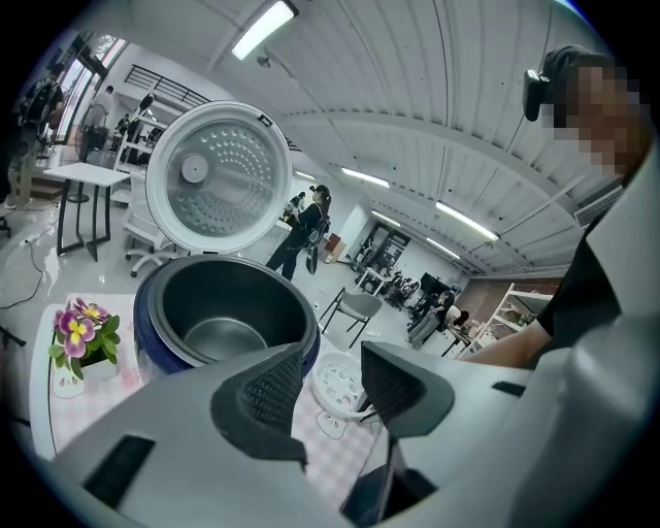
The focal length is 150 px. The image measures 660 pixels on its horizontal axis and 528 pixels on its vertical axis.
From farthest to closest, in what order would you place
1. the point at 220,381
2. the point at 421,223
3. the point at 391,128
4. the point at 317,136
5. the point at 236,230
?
the point at 421,223 → the point at 317,136 → the point at 391,128 → the point at 236,230 → the point at 220,381

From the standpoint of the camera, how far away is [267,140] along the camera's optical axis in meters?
0.23

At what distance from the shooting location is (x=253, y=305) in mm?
316

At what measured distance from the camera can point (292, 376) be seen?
81 mm

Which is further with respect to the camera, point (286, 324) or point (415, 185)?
point (415, 185)

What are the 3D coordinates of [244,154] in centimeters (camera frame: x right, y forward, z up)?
(-14.7, 22.0, 20.0)

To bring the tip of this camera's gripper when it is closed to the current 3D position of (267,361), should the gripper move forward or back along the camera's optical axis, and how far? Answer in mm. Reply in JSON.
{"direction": "back", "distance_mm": 43}

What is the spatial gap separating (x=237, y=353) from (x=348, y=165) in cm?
448.3

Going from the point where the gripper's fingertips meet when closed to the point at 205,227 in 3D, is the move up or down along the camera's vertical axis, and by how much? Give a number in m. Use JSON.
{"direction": "up", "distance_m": 0.126}

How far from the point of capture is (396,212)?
4.81 metres

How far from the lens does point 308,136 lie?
3023 millimetres

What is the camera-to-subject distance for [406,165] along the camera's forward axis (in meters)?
2.44

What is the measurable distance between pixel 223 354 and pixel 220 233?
23.5cm

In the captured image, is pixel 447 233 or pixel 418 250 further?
pixel 418 250

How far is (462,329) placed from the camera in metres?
2.76

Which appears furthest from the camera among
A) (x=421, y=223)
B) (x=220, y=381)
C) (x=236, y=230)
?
(x=421, y=223)

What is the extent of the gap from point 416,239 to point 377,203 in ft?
5.84

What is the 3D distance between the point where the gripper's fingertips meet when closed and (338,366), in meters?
0.46

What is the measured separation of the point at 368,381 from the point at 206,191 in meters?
0.33

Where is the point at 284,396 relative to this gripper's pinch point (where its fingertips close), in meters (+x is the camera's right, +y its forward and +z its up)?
(-0.033, -0.038, -0.020)

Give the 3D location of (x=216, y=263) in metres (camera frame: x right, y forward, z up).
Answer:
(-0.204, 0.249, 0.007)

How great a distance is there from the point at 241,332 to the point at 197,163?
32.8 centimetres

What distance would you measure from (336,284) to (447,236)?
3.76 metres

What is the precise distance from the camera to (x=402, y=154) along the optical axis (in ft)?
7.19

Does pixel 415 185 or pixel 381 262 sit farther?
pixel 381 262

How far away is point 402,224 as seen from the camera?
472.7cm

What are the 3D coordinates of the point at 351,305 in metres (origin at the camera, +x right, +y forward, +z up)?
(0.256, 1.729, -0.434)
